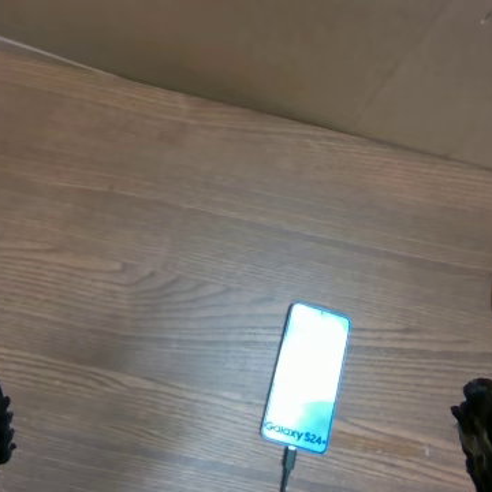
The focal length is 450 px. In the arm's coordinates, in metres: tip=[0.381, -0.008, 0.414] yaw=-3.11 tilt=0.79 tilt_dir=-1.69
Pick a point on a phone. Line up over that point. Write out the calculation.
Phone: pixel (302, 394)
Spot straight below the gripper: (162, 398)
Offset right in the picture ≈ 0.156 m
Offset up in the picture ≈ 0.006 m
Picture right, in the arm's axes = (cos(yaw), sin(yaw)) = (cos(-3.11), sin(-3.11)) = (-1.000, -0.032)
Picture up, in the arm's axes = (-sin(yaw), cos(yaw)) = (0.032, -1.000)
Move = offset right × picture right + offset up × picture up = 0.156 × (-1.000, -0.032) + 0.006 × (0.032, -1.000) = (-0.156, -0.011) m
New position = tip + move = (0.381, -0.008) + (-0.156, -0.011) = (0.225, -0.019) m
Distance to move = √((-0.156)² + (-0.011)²) = 0.156 m
Lined up already (within 0.02 m)? 0.156 ≥ 0.02, so no
